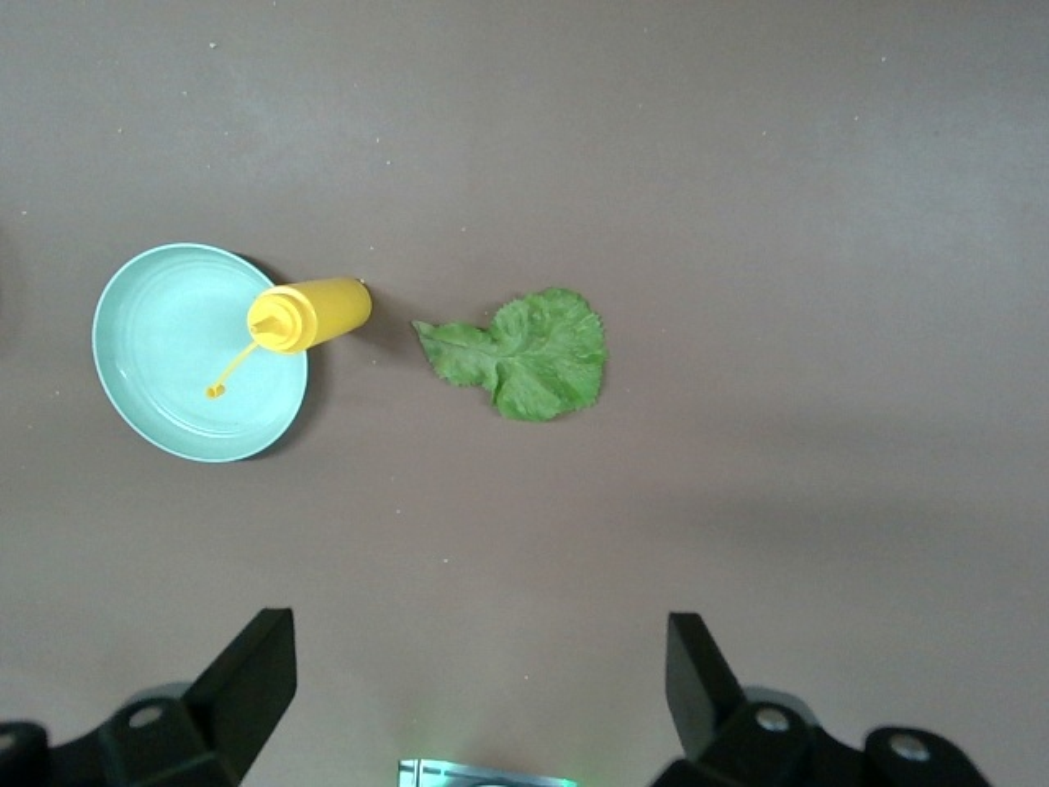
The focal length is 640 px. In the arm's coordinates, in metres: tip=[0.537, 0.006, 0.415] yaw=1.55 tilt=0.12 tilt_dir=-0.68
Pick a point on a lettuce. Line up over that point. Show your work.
Lettuce: at (522, 351)
Going straight down, the gripper lands at: (545, 368)
Gap right in the picture ≈ -0.020 m
Gap up in the picture ≈ 0.016 m
Picture right, in the arm's axes = (cos(yaw), sin(yaw)) = (cos(1.55), sin(1.55)) = (0.021, 1.000)
Picture up, in the arm's axes = (-sin(yaw), cos(yaw)) = (-1.000, 0.021)
Move = gap right × picture right + gap up × picture up = -0.020 × (0.021, 1.000) + 0.016 × (-1.000, 0.021) = (-0.016, -0.020) m
Goal = tip + move = (0.537, 0.006) + (-0.016, -0.020) = (0.521, -0.014) m
Distance to move = √((-0.016)² + (-0.020)²) = 0.026 m
Lined up to begin with (within 0.02 m)? 0.026 ≥ 0.02, so no
